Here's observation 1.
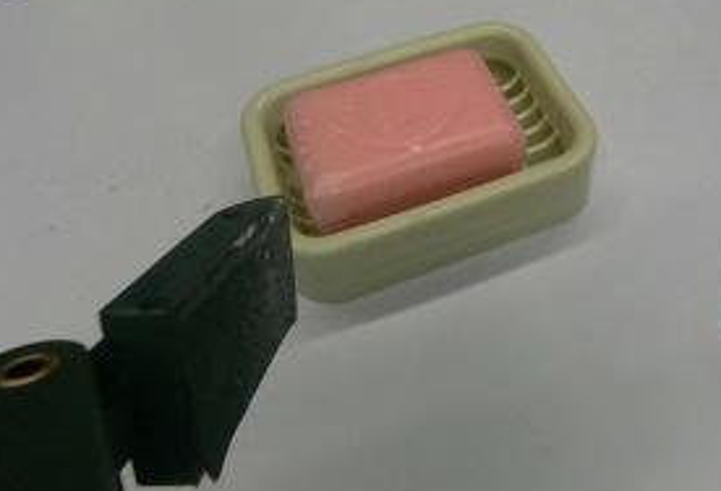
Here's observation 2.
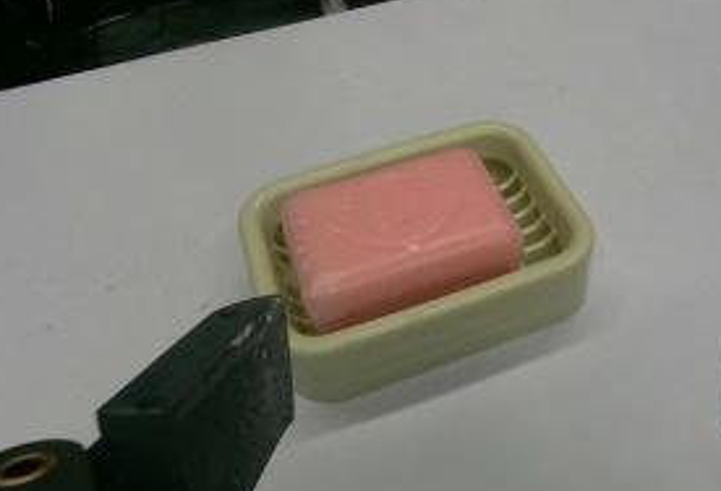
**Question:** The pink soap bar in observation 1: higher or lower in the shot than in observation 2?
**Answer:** higher

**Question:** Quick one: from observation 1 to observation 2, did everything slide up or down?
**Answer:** down

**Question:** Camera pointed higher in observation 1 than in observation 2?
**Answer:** no

